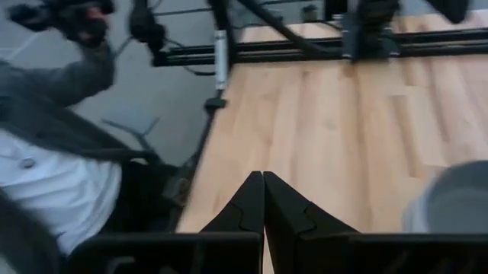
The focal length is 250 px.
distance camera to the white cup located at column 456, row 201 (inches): 13.3
